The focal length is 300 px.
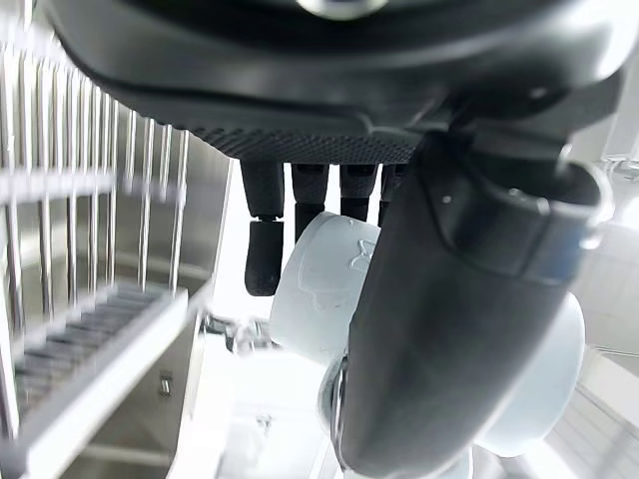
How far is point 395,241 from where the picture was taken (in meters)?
0.054

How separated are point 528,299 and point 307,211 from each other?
118 millimetres

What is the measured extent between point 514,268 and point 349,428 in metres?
0.057

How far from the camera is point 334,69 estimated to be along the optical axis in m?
0.041

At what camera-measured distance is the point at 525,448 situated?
12.4cm

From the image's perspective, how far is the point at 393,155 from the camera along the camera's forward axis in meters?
0.088

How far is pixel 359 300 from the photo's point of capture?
69mm

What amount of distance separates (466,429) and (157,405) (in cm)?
51.8

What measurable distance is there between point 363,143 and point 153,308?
29.6 centimetres

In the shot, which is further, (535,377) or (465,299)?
(535,377)

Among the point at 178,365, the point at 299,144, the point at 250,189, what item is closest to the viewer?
the point at 299,144

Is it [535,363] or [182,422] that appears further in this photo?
[182,422]

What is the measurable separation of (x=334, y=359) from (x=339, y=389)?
31mm

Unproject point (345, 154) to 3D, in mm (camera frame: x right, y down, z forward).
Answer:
(3, -29, 86)

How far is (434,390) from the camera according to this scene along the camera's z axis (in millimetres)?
56

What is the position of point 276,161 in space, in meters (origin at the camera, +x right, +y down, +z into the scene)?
(-0.020, -0.031, 0.100)

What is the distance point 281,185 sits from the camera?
0.447ft

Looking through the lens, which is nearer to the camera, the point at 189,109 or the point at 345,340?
the point at 189,109

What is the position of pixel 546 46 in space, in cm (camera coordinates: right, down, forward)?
(2.7, -2.6, 3.7)

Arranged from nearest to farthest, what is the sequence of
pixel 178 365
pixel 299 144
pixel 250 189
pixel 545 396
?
pixel 299 144, pixel 545 396, pixel 250 189, pixel 178 365

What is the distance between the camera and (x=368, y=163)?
94 mm

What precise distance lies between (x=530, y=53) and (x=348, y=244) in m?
0.100

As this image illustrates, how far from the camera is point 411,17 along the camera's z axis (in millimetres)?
35
